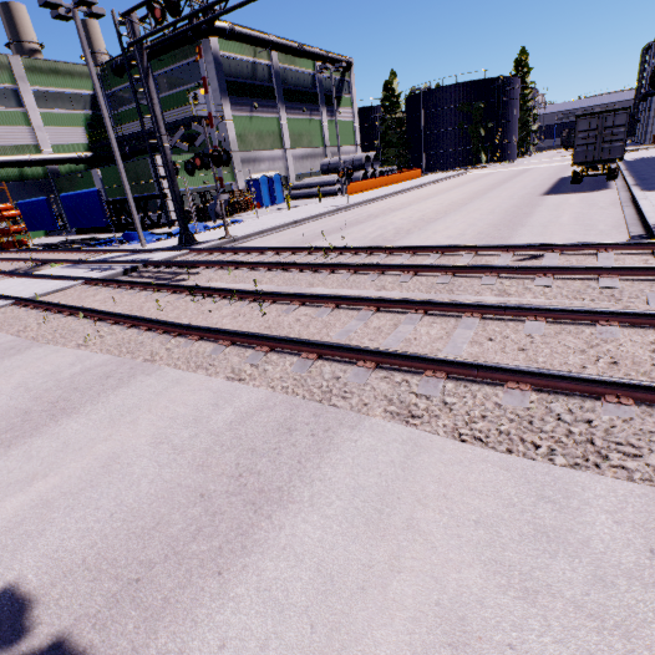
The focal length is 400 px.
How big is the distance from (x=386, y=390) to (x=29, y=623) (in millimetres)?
3801

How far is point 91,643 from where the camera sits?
2582 millimetres

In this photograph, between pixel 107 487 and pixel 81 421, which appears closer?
pixel 107 487

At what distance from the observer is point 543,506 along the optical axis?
3.16m

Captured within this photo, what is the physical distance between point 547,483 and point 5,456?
5.89 metres

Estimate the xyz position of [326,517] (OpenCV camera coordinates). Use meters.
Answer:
(-0.01, 1.59, 3.31)

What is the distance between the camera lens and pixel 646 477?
326cm

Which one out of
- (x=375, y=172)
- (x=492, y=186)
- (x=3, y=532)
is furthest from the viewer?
(x=375, y=172)

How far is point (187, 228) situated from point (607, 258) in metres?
16.0

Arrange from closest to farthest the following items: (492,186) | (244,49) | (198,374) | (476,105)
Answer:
(198,374)
(492,186)
(244,49)
(476,105)

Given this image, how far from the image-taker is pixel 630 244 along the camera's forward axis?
888cm

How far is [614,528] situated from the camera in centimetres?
291

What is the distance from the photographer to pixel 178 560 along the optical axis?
10.1 feet

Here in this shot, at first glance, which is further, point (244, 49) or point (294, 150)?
point (294, 150)

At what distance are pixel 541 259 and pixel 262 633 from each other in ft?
31.1

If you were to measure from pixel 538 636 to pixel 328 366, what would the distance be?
3.75m

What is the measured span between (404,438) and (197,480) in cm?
213

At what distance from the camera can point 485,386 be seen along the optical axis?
15.2ft

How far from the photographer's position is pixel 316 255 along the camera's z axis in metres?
13.0

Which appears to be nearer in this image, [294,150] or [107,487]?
[107,487]

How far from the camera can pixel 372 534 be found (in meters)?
3.10

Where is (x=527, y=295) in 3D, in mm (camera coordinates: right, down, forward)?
(3768, -593, 7563)

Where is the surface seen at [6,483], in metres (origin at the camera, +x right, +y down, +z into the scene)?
(-3.46, 1.69, 4.24)
